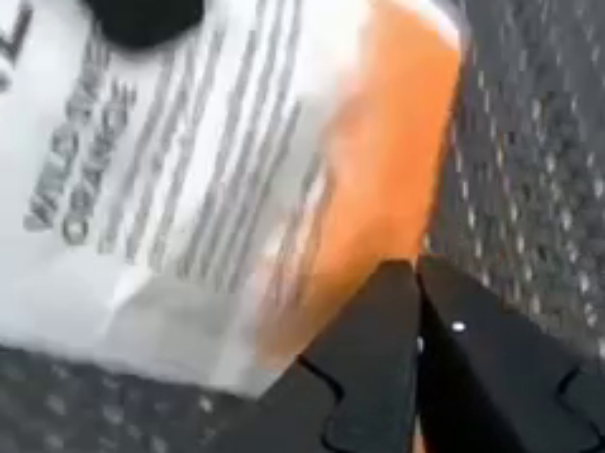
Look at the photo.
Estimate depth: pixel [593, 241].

0.129 meters

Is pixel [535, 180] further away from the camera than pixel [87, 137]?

yes

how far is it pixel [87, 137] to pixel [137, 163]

0.007 meters

